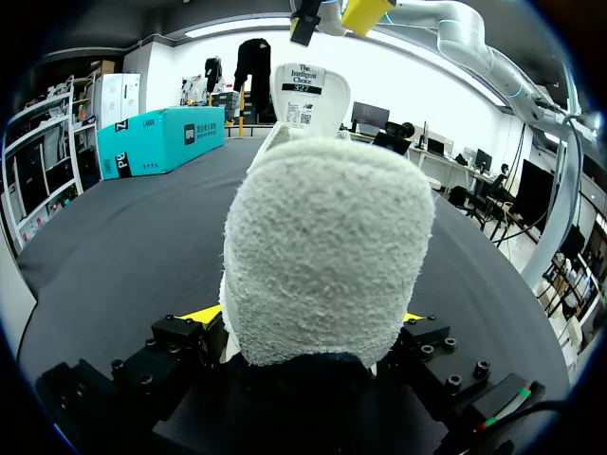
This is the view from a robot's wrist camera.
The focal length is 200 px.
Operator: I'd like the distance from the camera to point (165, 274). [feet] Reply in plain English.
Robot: The camera is 0.5 feet from point (165, 274).
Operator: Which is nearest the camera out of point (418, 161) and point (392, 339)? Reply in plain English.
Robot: The nearer one is point (392, 339).
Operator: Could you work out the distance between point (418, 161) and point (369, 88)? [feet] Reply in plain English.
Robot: Close to 4.7 feet.
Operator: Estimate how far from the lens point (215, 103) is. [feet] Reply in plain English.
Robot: About 7.3 feet.
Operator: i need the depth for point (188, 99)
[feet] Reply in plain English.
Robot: 8.2 feet from the camera.
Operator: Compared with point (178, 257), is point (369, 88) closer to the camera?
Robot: No.
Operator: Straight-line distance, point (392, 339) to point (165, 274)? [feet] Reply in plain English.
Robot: Best guess: 0.6 feet.
